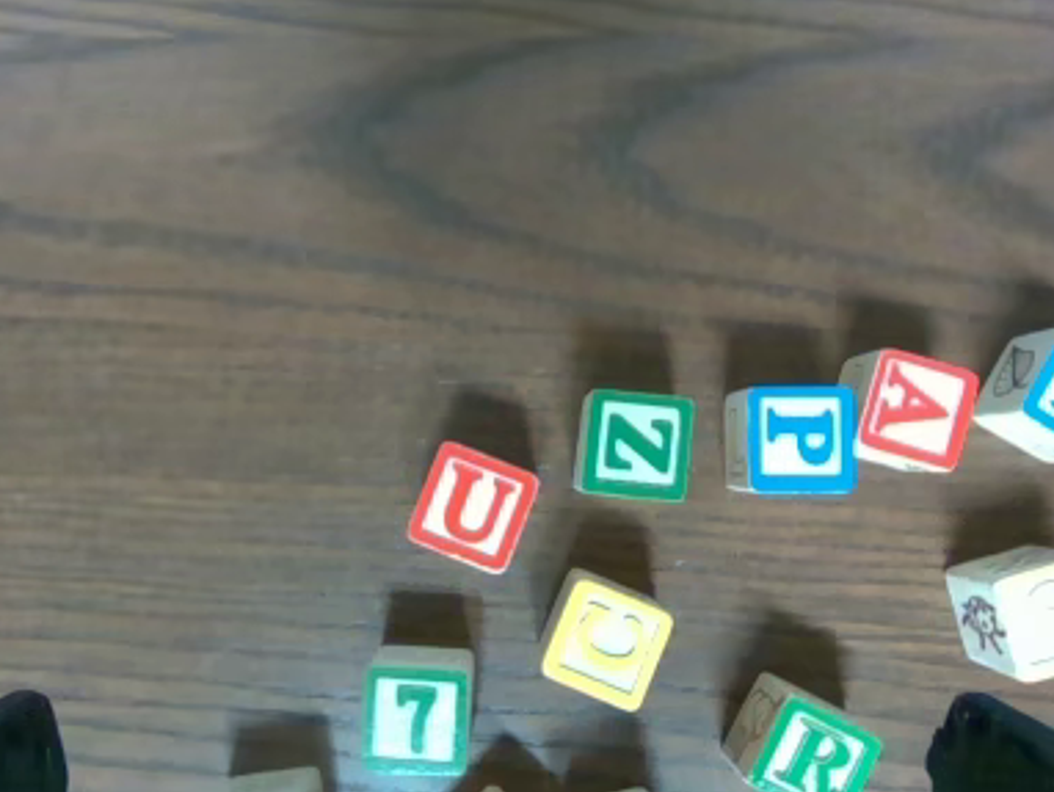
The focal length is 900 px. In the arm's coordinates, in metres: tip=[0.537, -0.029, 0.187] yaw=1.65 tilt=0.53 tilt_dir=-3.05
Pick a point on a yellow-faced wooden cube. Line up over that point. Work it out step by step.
Yellow-faced wooden cube: pixel (608, 630)
Where the gripper would land: (489, 579)
Gap right in the picture ≈ 0.033 m
Gap up in the picture ≈ -0.012 m
Picture right, in the arm's axes = (cos(yaw), sin(yaw)) = (cos(1.65), sin(1.65)) = (-0.079, 0.997)
Picture up, in the arm's axes = (-sin(yaw), cos(yaw)) = (-0.997, -0.079)
Move = gap right × picture right + gap up × picture up = 0.033 × (-0.079, 0.997) + (-0.012) × (-0.997, -0.079) = (0.009, 0.034) m
Target = tip + move = (0.537, -0.029) + (0.009, 0.034) = (0.546, 0.005) m
Length of the move = √(0.009² + 0.034²) = 0.035 m
Lined up already (within 0.02 m)? 0.035 ≥ 0.02, so no
